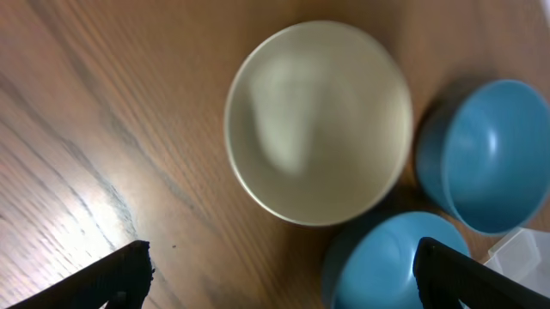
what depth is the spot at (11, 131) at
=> 222 mm from the camera.
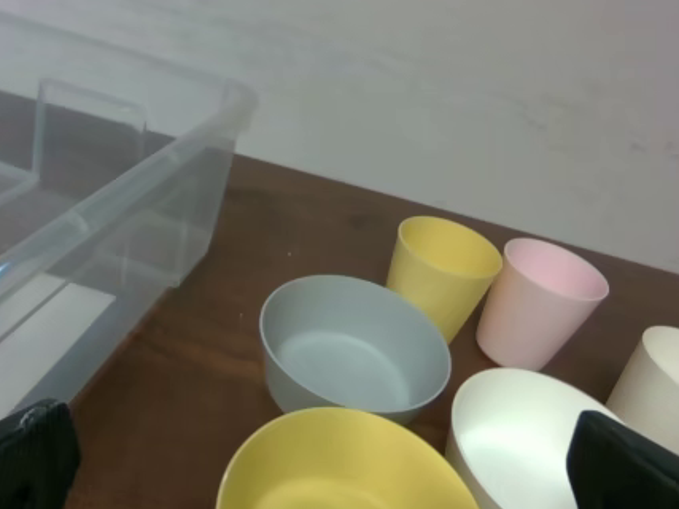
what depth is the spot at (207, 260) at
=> 419 mm from the camera.
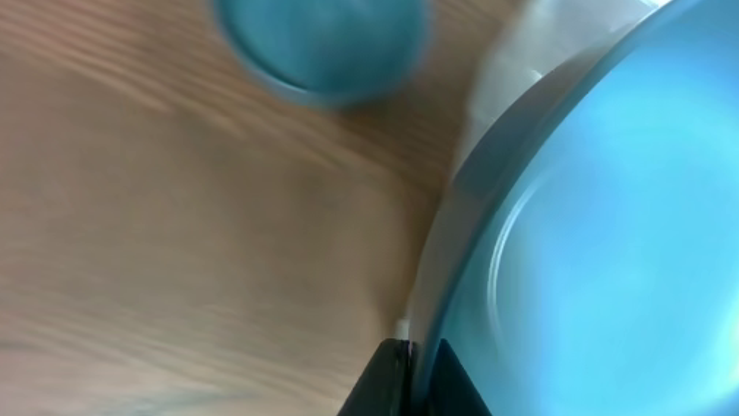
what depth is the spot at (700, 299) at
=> 143 mm from the camera.
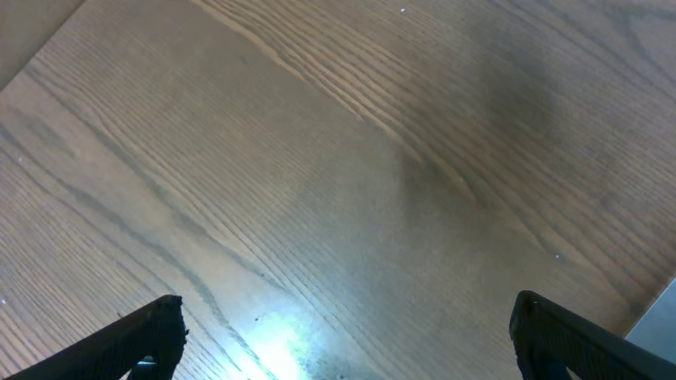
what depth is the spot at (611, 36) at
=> 347 mm from the camera.
